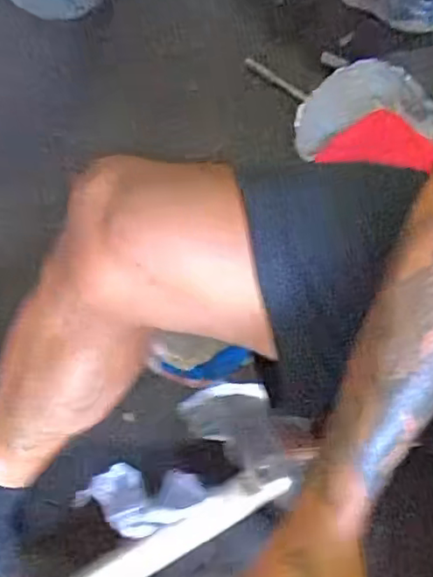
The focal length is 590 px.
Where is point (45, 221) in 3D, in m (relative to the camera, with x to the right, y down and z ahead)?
(-0.227, -0.087, 0.810)

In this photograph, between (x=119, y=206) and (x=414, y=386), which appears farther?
(x=119, y=206)

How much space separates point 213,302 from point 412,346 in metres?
0.142

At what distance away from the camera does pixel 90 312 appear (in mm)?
422

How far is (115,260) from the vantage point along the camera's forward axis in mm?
393

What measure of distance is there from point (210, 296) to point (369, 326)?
0.113 metres

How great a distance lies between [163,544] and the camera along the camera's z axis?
601 mm

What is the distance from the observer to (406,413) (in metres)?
0.324

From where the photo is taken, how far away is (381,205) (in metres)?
0.405

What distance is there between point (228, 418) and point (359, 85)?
47.1 centimetres

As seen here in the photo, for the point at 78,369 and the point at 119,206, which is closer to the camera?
the point at 119,206

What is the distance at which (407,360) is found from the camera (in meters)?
0.318

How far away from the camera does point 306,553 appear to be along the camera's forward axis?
0.329m

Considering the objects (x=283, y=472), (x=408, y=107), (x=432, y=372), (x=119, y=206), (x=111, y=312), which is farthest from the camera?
(x=408, y=107)

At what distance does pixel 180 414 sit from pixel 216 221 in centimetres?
35.1

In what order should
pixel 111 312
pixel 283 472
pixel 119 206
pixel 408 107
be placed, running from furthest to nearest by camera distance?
pixel 408 107 → pixel 283 472 → pixel 111 312 → pixel 119 206

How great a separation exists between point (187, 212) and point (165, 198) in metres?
0.017

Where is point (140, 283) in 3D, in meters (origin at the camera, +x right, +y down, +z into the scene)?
(-0.050, -0.002, 0.399)

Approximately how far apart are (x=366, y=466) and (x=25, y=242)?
0.622 m

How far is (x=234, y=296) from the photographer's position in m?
0.403

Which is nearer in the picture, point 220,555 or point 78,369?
point 78,369

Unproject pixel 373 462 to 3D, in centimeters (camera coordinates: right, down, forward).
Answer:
(9.0, 10.0, 32.5)

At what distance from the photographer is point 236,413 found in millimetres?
662
